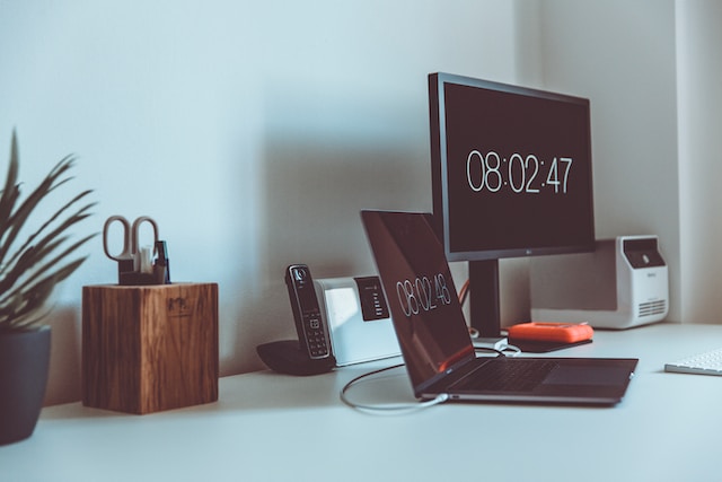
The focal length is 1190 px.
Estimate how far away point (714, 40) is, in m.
2.152
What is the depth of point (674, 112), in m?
2.050
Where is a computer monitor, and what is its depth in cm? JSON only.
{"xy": [508, 180], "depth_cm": 179.2}
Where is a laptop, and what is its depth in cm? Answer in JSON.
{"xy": [451, 338], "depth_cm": 149.1}
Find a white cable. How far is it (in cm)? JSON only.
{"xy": [387, 406], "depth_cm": 132.7}
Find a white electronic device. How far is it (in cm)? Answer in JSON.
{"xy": [602, 285], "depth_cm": 198.7}
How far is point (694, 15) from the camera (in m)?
2.104
